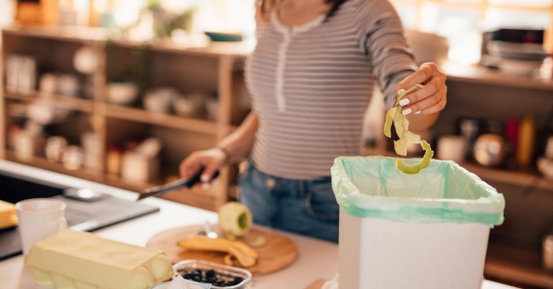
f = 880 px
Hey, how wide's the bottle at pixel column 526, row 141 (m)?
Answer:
0.05 m
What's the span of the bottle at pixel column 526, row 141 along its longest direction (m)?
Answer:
0.17 m
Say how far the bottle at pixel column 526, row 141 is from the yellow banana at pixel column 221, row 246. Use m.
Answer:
1.42 m
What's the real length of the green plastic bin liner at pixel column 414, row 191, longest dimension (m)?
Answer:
0.27 m
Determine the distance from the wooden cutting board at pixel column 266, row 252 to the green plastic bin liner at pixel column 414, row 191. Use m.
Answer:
0.40 m
